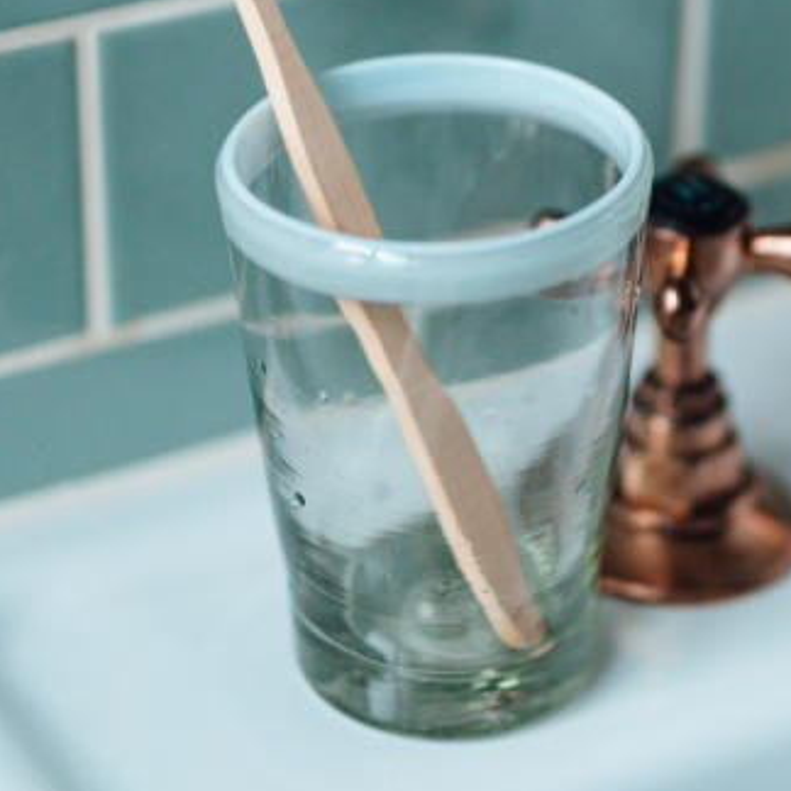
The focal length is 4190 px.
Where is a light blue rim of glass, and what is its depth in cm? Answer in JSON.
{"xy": [452, 255], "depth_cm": 77.7}
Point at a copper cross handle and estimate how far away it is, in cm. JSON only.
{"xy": [687, 411], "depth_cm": 89.2}
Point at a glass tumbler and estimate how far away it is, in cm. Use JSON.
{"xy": [489, 333], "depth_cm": 79.6}
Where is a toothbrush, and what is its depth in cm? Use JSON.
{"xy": [340, 198], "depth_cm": 80.0}
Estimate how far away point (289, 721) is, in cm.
85.2
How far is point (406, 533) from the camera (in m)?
0.831
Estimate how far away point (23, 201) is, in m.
0.871
